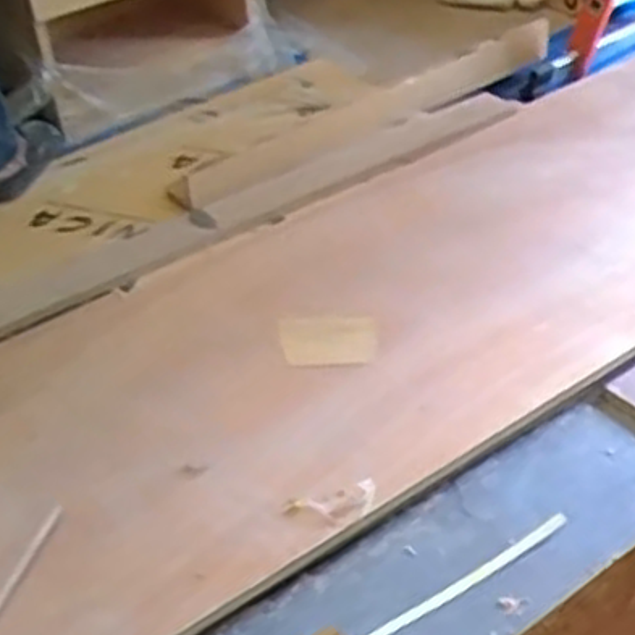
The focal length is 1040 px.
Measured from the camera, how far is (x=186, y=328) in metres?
1.477

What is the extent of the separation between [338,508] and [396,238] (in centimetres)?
53.5

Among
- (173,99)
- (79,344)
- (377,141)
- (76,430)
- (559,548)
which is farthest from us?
(173,99)

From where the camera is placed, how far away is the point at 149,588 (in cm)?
114.9

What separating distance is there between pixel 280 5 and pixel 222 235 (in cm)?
91.0

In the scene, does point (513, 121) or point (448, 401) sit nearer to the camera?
point (448, 401)

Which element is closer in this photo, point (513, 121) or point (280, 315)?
point (280, 315)

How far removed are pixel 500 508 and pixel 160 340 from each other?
53.6cm

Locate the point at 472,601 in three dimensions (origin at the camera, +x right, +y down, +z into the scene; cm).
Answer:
(17.5, 32.1, 116.3)

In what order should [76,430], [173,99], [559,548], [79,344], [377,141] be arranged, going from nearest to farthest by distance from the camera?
1. [559,548]
2. [76,430]
3. [79,344]
4. [377,141]
5. [173,99]

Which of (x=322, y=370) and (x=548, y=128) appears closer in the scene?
(x=322, y=370)

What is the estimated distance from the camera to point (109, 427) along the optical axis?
1.343 m

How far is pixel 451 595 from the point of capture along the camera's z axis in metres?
1.174

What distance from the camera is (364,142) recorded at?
1832 millimetres

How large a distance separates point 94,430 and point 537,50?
1204 millimetres

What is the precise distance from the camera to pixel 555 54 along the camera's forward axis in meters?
2.007

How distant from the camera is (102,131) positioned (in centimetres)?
200.0

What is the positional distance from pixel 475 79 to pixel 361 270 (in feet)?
1.999

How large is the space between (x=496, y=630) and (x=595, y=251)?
638mm

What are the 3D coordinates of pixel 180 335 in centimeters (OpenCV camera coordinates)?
(-19.5, 2.5, 147.6)

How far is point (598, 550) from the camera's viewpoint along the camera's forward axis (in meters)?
1.214

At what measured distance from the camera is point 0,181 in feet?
6.039

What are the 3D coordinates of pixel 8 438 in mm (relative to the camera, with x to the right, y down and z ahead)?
(-398, 156, 1341)
